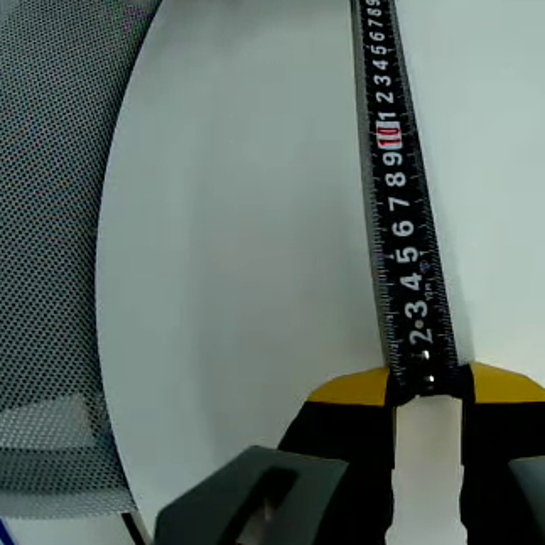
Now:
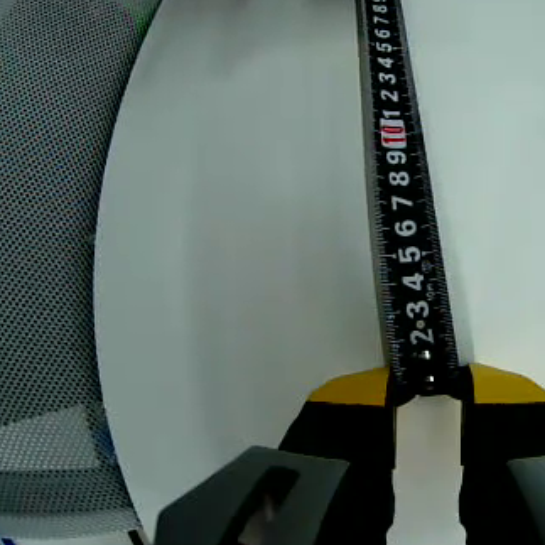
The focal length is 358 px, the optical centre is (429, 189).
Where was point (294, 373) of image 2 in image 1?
[287, 337]
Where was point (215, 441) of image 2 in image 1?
[207, 413]
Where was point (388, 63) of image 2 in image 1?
[380, 40]
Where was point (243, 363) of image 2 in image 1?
[237, 329]
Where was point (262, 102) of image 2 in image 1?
[261, 81]
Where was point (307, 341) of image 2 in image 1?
[301, 304]
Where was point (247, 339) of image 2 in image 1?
[241, 305]
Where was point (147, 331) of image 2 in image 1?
[144, 304]
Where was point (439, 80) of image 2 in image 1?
[428, 56]
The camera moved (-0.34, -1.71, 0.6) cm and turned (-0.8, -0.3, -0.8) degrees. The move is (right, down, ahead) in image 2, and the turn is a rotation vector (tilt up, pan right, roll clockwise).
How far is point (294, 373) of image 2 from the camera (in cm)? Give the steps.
Same point in image 1: (287, 337)
Lens distortion: too large to triangulate
Estimated depth ≈ 12.4 cm
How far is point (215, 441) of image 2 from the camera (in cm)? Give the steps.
Same point in image 1: (207, 413)
Lens distortion: too large to triangulate
Estimated depth ≈ 11.3 cm
